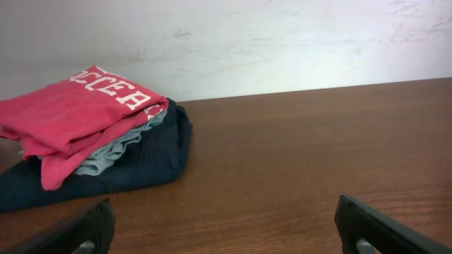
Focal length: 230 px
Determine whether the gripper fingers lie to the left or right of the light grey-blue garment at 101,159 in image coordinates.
right

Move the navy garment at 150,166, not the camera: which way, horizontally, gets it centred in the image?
right

